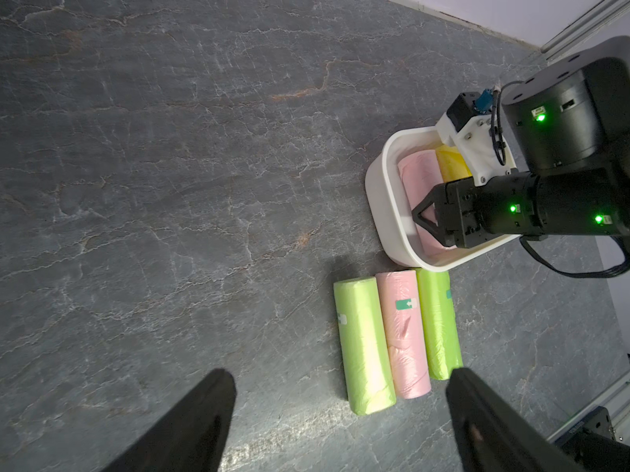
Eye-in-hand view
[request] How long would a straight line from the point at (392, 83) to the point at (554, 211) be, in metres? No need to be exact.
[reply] approx 0.31 metres
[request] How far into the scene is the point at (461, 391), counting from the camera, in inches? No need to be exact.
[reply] The point at (461, 391) sits about 3 inches away.
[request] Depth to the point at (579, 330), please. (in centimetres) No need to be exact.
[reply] Depth: 47 centimetres.
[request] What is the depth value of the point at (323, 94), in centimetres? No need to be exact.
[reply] Maybe 36 centimetres.
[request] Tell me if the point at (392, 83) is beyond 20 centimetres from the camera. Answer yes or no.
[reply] yes
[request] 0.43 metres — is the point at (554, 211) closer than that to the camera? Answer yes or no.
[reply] yes
